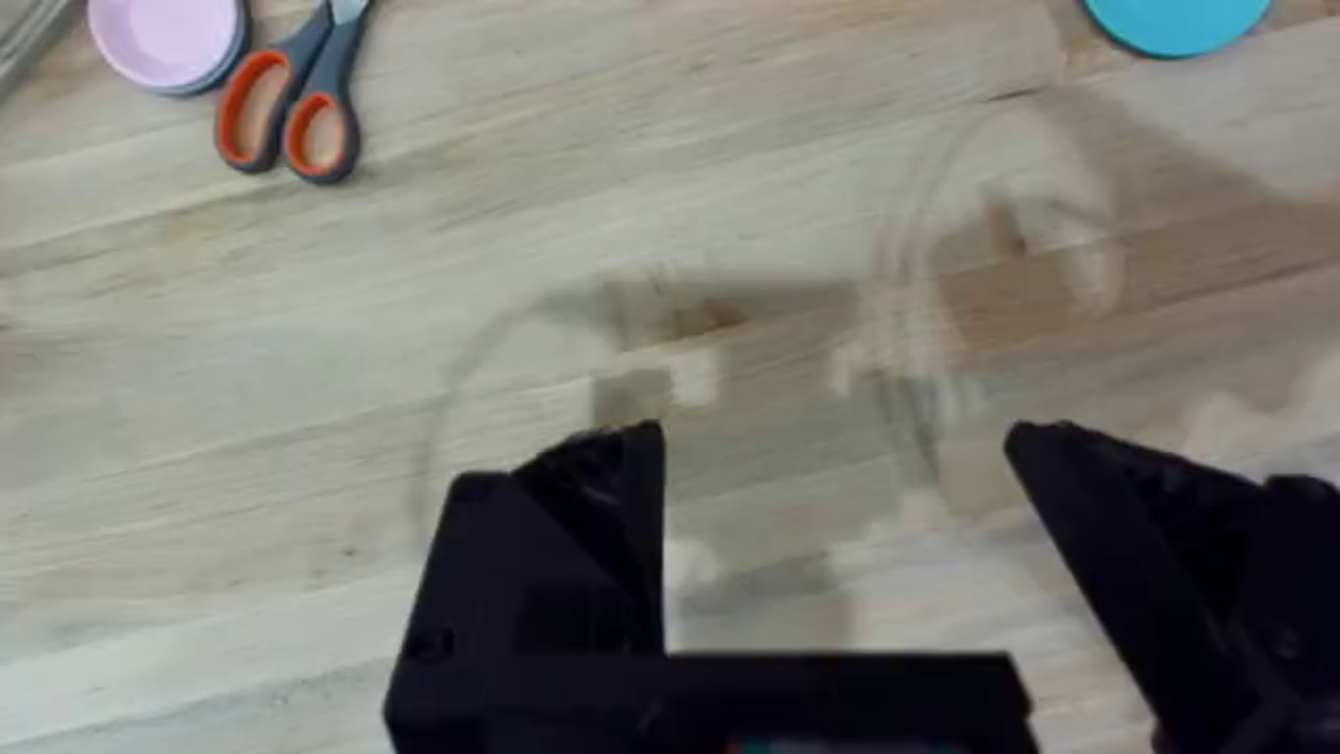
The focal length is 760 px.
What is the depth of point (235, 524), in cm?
43.7
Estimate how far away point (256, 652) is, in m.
0.439
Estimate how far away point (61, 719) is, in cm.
44.0
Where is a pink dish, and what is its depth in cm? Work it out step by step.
Location: (166, 32)
Edge pixels: (97, 48), (250, 48)
Size in pixels = 250 - 97 = 153 px
Actual size: about 8.0 cm
Distance from the camera = focal length * actual size / size in pixels = 760 * 8.0 / 153 = 39.7 cm
